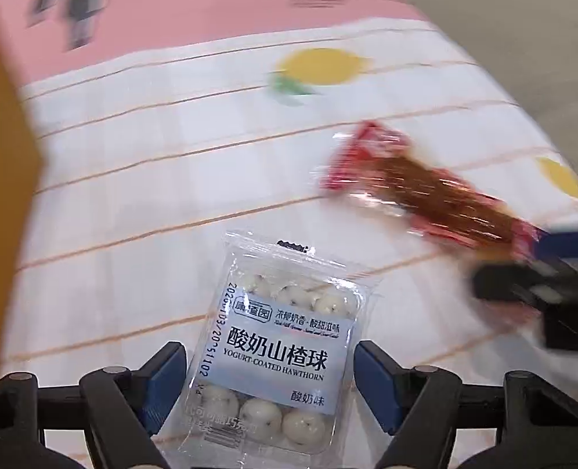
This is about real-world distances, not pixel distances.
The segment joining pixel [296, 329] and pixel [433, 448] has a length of 78 mm.
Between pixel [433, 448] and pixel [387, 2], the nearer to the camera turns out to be pixel [433, 448].
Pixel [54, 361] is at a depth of 164 mm.
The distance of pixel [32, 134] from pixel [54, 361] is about 126 mm.
